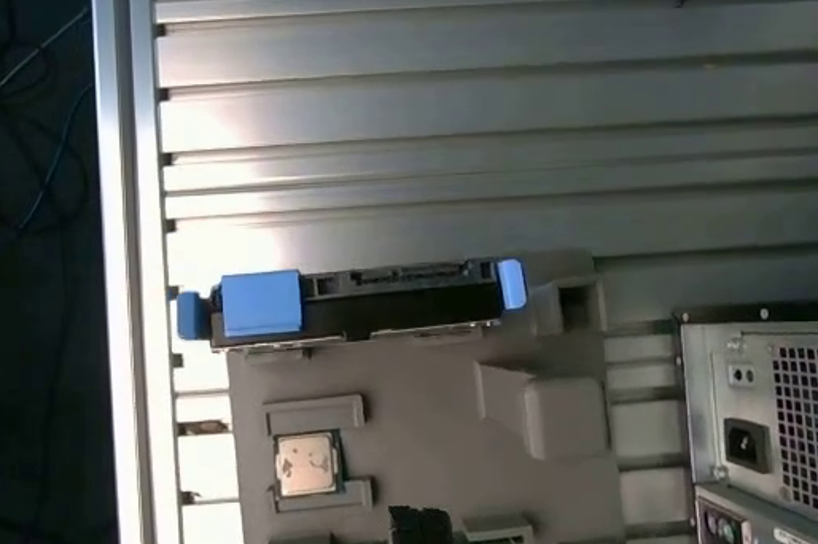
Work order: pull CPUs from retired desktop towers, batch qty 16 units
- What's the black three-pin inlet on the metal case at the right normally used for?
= Plugging in a power cord
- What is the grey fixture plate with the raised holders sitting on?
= The ribbed metal table
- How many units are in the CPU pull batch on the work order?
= The work order lists a batch of 16 units.
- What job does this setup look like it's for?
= It looks like computer parts are being assembled or taken apart using a holding fixture.
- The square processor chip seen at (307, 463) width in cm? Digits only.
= 3.7
